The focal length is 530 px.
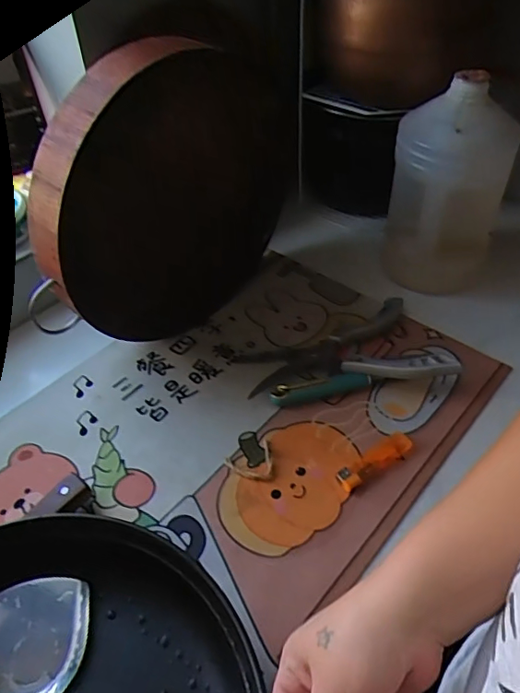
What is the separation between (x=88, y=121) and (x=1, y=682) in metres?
0.439

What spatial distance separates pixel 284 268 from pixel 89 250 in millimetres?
320

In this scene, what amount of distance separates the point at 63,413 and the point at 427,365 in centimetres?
39.5

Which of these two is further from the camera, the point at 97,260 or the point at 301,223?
the point at 301,223

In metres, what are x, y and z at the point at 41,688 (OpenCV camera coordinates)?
(-0.160, 0.251, 0.389)

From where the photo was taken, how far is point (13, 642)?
0.410 metres

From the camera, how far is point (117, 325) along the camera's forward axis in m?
0.560

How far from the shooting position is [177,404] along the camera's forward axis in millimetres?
586

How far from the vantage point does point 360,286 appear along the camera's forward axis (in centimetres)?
71.3

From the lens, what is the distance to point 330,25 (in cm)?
63.5

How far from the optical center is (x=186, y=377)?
2.011ft

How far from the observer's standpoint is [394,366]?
56.8 centimetres

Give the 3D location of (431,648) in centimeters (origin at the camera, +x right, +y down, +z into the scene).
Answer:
(9.4, 16.6, 29.2)

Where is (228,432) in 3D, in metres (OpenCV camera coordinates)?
(-0.033, 0.091, 0.559)

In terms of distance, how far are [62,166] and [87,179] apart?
0.081 feet

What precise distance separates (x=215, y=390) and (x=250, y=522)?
0.163 m

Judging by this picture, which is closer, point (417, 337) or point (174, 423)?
point (174, 423)

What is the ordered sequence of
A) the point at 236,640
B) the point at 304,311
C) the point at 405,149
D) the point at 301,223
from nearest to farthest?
the point at 236,640
the point at 405,149
the point at 304,311
the point at 301,223

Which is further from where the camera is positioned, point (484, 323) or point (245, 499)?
point (484, 323)

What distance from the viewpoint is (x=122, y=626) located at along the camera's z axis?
42.1cm

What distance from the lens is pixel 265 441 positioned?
54.3 centimetres

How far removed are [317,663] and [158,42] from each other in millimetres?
487

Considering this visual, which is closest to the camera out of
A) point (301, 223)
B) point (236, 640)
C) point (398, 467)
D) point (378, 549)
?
point (236, 640)
